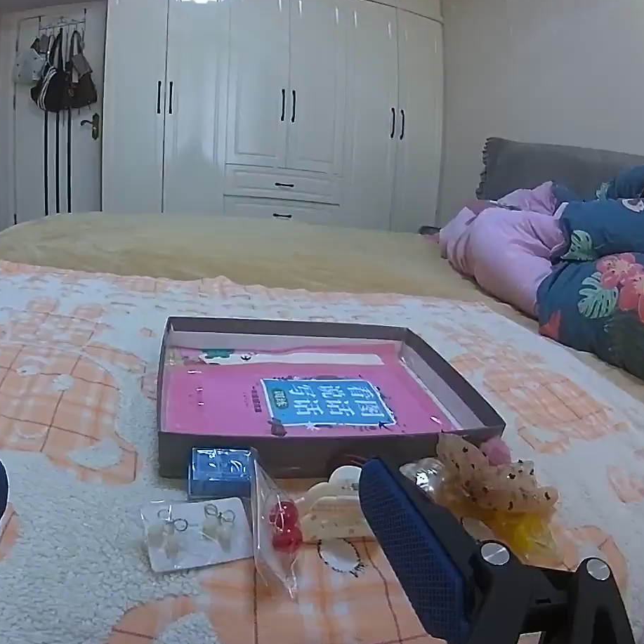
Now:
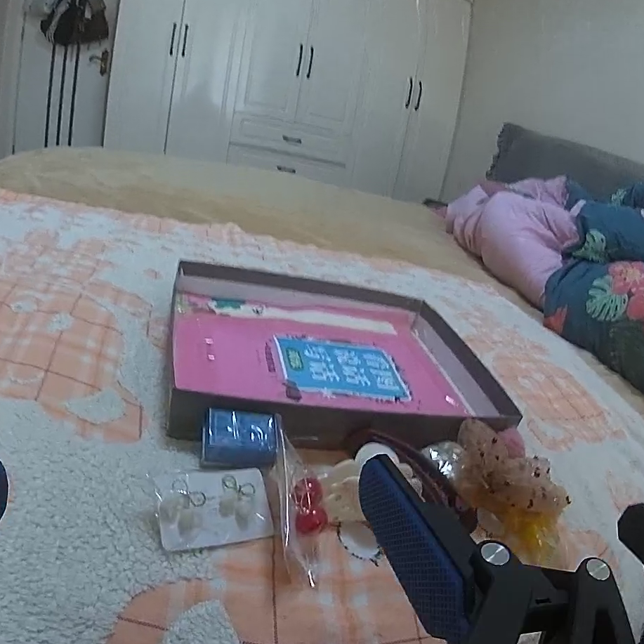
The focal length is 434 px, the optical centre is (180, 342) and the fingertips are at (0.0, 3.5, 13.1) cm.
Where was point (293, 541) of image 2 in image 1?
[269, 558]
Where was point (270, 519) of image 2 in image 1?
[251, 541]
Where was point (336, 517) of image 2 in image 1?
[314, 536]
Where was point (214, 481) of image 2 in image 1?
[197, 510]
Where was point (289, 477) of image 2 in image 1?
[262, 501]
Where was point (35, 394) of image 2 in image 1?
[40, 447]
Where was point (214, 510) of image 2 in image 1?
[198, 536]
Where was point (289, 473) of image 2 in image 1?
[262, 498]
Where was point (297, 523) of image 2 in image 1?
[273, 542]
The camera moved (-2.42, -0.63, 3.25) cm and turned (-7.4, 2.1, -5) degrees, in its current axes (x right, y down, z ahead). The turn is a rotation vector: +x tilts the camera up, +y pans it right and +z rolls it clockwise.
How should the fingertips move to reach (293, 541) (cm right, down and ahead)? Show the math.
In image 1: (269, 558)
Lens distortion: noticeable, but triangulation still works here
Corrected for the turn = (269, 558) rotated by (7.4, -2.1, 5) degrees = (233, 497)
Parallax in x = 233 − 293 = -60 px
Pixels from centre = 233 − 180 = 53 px
Depth = (focal length × move right − pixels from centre × move ahead) / parallax = (434 × (-2.42) − 53 × 3.25) / (-60) = (-1050.28 − 172.25) / (-60) = -1222.53 / (-60) = 20.4 cm
Right of the camera ≈ 5.9 cm
Down from the camera ≈ 10.4 cm
Offset = (right, down, depth) − fingertips = (5.9, 10.4, 20.4) − (0.0, 3.5, 13.1) = (5.9, 6.9, 7.3) cm
If I closed now, would that point be between the fingertips? no
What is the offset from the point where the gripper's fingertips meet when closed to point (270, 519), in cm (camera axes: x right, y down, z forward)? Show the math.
In image 1: (251, 541)
Lens distortion: noticeable, but triangulation still works here
Corrected for the turn = (251, 541) rotated by (7.4, -2.1, 5) degrees = (217, 480)
Parallax in x = 217 − 270 = -53 px
Pixels from centre = 217 − 180 = 37 px
Depth = (focal length × move right − pixels from centre × move ahead) / parallax = (434 × (-2.42) − 37 × 3.25) / (-53) = (-1050.28 − 120.25) / (-53) = -1170.53 / (-53) = 22.1 cm
Right of the camera ≈ 4.9 cm
Down from the camera ≈ 9.7 cm
Offset = (right, down, depth) − fingertips = (4.9, 9.7, 22.1) − (0.0, 3.5, 13.1) = (4.9, 6.2, 9.0) cm
If I closed now, would that point be between the fingertips? no
